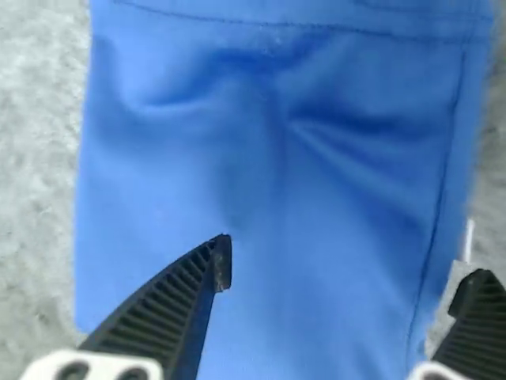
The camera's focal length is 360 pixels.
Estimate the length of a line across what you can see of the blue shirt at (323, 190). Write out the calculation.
Physical span ≈ 17.6 cm
Edge pixels: (76, 190), (468, 190)
Apparent span = 468 − 76 = 392 px
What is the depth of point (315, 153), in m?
0.141
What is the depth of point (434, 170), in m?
0.140
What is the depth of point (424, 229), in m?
0.139
